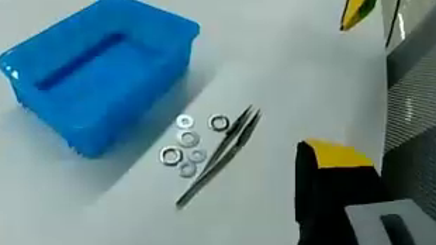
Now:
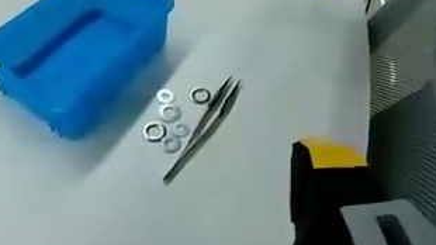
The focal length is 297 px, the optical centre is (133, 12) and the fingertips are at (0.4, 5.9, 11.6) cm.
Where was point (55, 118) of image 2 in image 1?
[74, 135]
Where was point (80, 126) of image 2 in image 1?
[99, 145]
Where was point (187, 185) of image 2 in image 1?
[200, 209]
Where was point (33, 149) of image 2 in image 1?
[49, 165]
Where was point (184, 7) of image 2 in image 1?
[208, 35]
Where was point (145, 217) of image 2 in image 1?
[156, 238]
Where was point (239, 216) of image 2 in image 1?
[249, 241]
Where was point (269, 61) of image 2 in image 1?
[288, 93]
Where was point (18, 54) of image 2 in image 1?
[41, 69]
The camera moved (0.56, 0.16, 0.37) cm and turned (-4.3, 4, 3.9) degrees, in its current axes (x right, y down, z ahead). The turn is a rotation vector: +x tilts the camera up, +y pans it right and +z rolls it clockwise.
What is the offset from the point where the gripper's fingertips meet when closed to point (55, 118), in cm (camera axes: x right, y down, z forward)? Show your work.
Match in image 1: (74, 135)
Lens distortion: too large to triangulate
Depth ≈ 19.3 cm
Right of the camera ≈ -5.5 cm
Down from the camera ≈ 7.4 cm
From the fingertips = (right, down, depth) - fingertips = (-5.5, 7.4, 19.3) - (0.4, 5.9, 11.6) = (-5.9, 1.5, 7.7) cm
Between the fingers? no
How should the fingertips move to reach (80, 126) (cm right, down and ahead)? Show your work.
Match in image 1: (99, 145)
Lens distortion: too large to triangulate
Depth ≈ 21.9 cm
Right of the camera ≈ -4.2 cm
Down from the camera ≈ 8.9 cm
From the fingertips = (right, down, depth) - fingertips = (-4.2, 8.9, 21.9) - (0.4, 5.9, 11.6) = (-4.6, 3.0, 10.3) cm
Between the fingers? no
